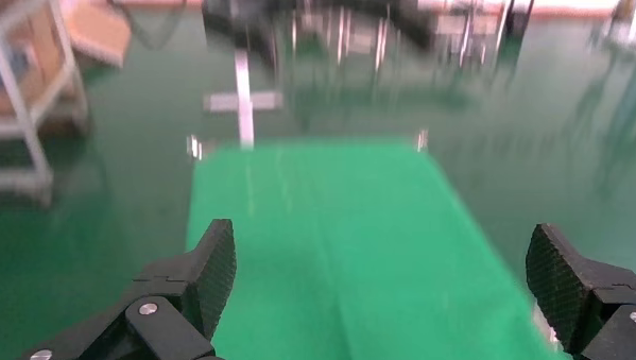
Straight-line distance, pixel (277, 198) to pixel (11, 283)? Use inches. No need to be exact. Just the number.
44
which is deeper pixel (345, 199) or pixel (258, 256)
pixel (345, 199)
Is pixel (264, 178) more distant from the camera than 20 inches? Write 1 for yes and 0 for no.
1
Less than 80 inches from the camera: is that where pixel (277, 198) is? Write 1 for yes and 0 for no.
1
